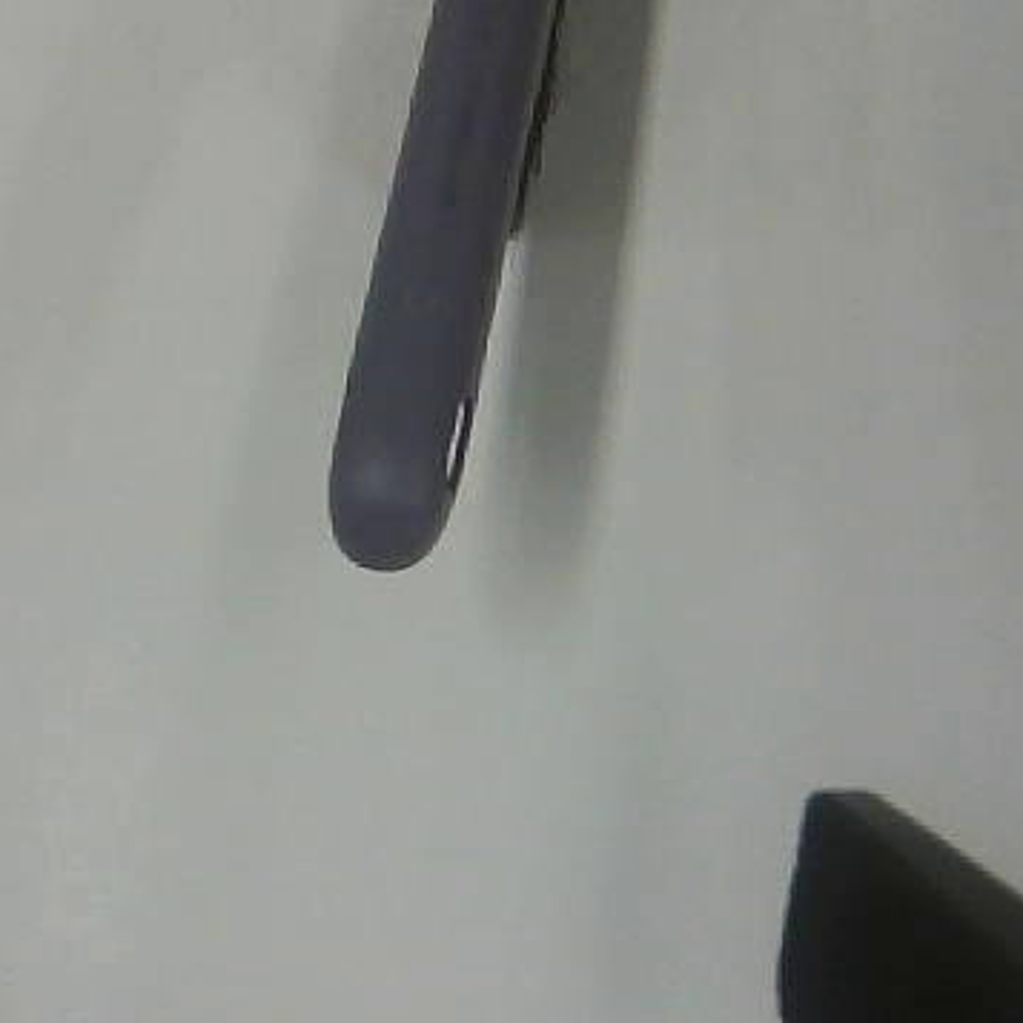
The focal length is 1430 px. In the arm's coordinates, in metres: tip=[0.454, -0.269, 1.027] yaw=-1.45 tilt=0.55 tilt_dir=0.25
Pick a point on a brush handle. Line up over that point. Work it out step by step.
Brush handle: pixel (405, 422)
Spot straight below the gripper: (416, 821)
Offset right in the picture ~ 0.000 m
Offset up in the picture ~ 0.084 m
Picture right, in the arm's axes = (cos(yaw), sin(yaw)) = (cos(-1.45), sin(-1.45)) = (0.121, -0.993)
Picture up, in the arm's axes = (-sin(yaw), cos(yaw)) = (0.993, 0.121)
Move = offset right * picture right + offset up * picture up = 0.000 * (0.121, -0.993) + 0.084 * (0.993, 0.121) = (0.083, 0.010) m
Target = tip + move = (0.454, -0.269) + (0.083, 0.010) = (0.537, -0.259) m
Distance to move = sqrt(0.083**2 + 0.010**2) = 0.084 m
Lined up before the move (within 0.02 m)? 0.084 >= 0.02, so no
